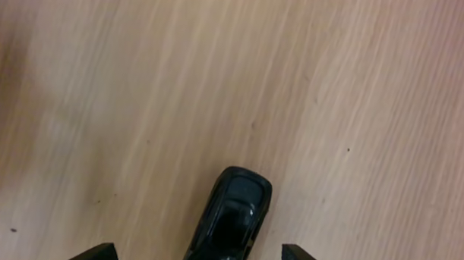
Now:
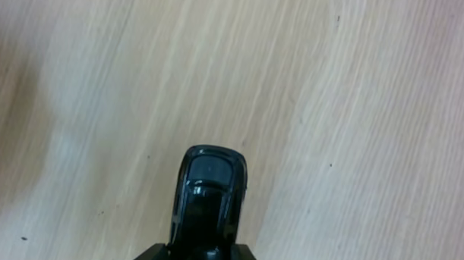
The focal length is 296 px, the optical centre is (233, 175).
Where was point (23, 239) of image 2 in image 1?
[13, 230]
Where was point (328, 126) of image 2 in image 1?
[346, 106]
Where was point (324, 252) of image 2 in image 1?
[341, 244]
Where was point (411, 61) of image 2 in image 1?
[439, 34]
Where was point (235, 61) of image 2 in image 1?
[244, 35]
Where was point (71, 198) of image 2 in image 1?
[65, 186]
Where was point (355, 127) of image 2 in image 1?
[376, 108]
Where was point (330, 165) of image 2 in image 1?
[348, 150]
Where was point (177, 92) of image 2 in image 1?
[179, 68]
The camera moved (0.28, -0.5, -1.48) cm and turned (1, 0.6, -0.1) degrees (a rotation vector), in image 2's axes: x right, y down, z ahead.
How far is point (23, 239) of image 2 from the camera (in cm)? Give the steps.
In image 1: (13, 230)
Lens distortion: small
With the camera's turn undone = (13, 230) rotated by (-1, -0.6, 0.1) degrees = (7, 235)
Parallax in x = 7 - 23 = -16 px
Pixels from centre = 7 - 233 = -226 px
Depth = (focal length * move right - pixels from centre * move ahead) / parallax = (296 * 0.28 - (-226) * (-1.48)) / (-16) = (82.88 - 334.48) / (-16) = -251.6 / (-16) = 15.7 cm
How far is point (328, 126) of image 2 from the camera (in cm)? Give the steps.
In image 1: (346, 106)
Lens distortion: small
With the camera's turn undone = (346, 106) rotated by (-1, -0.6, 0.1) degrees = (342, 112)
Parallax in x = 342 - 328 = 14 px
Pixels from centre = 342 - 233 = 109 px
Depth = (focal length * move right - pixels from centre * move ahead) / parallax = (296 * 0.28 - 109 * (-1.48)) / 14 = (82.88 - (-161.32)) / 14 = 244.2 / 14 = 17.4 cm
